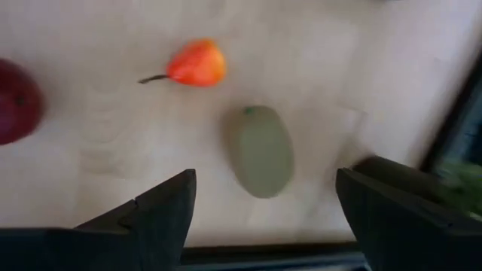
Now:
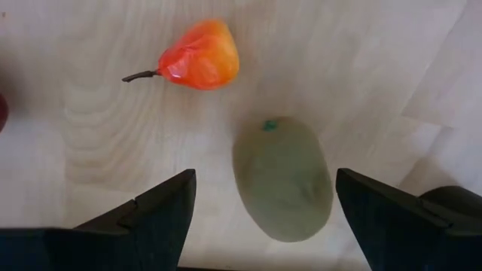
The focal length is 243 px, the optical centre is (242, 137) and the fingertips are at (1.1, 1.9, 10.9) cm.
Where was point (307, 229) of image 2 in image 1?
[279, 185]
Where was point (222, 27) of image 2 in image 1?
[213, 43]
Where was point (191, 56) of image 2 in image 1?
[193, 64]
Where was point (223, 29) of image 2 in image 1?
[214, 44]
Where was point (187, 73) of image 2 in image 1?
[191, 75]
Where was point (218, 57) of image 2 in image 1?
[212, 64]
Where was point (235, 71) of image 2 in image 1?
[223, 74]
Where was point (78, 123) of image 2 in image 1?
[97, 120]
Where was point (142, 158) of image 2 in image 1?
[147, 147]
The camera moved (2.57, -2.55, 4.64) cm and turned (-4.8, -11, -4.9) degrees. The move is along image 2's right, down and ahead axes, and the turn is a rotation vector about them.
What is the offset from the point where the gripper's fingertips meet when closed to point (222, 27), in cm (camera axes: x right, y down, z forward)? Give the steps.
Same point in image 1: (213, 43)
Lens distortion: small
With the camera's turn undone = (213, 43) rotated by (4.8, 11, 4.9) degrees = (269, 19)
Disparity in x = 269 - 222 = 47 px
Pixels from centre = 269 - 242 = 27 px
Depth = (focal length * move right - pixels from centre * move ahead) / disparity = (243 * 2.57 - 27 * 4.64) / 47 = (624.51 - 125.28) / 47 = 499.23 / 47 = 10.6 cm
Right of the camera = (x - centre x) * depth / focal length = (222 - 242) * 10.6 / 243 = -0.9 cm
Down from the camera = (y - centre y) * depth / focal length = (27 - 137) * 10.6 / 243 = -4.8 cm
Offset = (right, down, depth) - fingertips = (-0.9, -4.8, 10.6) - (1.1, 1.9, 10.9) = (-2.0, -6.7, -0.3) cm
Between the fingers? no
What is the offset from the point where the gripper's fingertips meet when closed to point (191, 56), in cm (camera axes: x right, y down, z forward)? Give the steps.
Same point in image 1: (193, 64)
Lens distortion: small
With the camera's turn undone = (193, 64) rotated by (4.8, 11, 4.9) degrees = (247, 41)
Disparity in x = 247 - 191 = 56 px
Pixels from centre = 247 - 242 = 5 px
Depth = (focal length * move right - pixels from centre * move ahead) / disparity = (243 * 2.57 - 5 * 4.64) / 56 = (624.51 - 23.2) / 56 = 601.31 / 56 = 10.7 cm
Right of the camera = (x - centre x) * depth / focal length = (191 - 242) * 10.7 / 243 = -2.2 cm
Down from the camera = (y - centre y) * depth / focal length = (56 - 137) * 10.7 / 243 = -3.6 cm
Offset = (right, down, depth) - fingertips = (-2.2, -3.6, 10.7) - (1.1, 1.9, 10.9) = (-3.3, -5.5, -0.2) cm
Between the fingers? no
